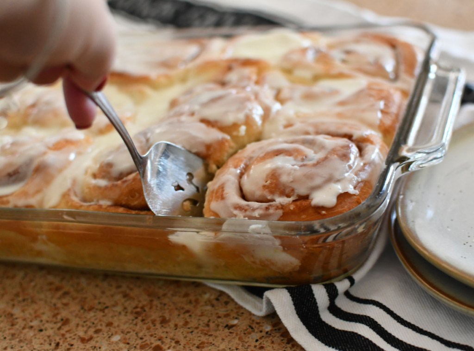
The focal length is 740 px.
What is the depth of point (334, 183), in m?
0.342
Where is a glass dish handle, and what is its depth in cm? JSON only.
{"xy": [433, 120], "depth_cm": 41.6}
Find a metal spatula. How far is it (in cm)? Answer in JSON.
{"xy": [164, 171], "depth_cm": 36.6}
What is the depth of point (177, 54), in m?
0.513
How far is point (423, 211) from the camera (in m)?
0.357
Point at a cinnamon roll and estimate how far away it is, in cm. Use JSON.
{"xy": [299, 175], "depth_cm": 34.6}
